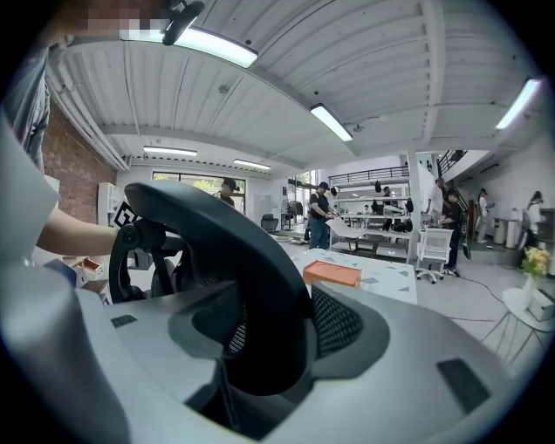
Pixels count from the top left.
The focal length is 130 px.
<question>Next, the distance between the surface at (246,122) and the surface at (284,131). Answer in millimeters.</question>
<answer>845 millimeters</answer>
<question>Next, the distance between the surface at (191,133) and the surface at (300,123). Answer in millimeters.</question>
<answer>2345 millimeters</answer>
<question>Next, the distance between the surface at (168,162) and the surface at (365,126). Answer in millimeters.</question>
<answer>5521 millimeters</answer>
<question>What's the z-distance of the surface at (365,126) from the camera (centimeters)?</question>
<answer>203.4 centimeters</answer>
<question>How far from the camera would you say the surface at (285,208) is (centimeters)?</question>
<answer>581.7 centimeters</answer>
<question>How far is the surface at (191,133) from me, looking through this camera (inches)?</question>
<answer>87.7 inches</answer>
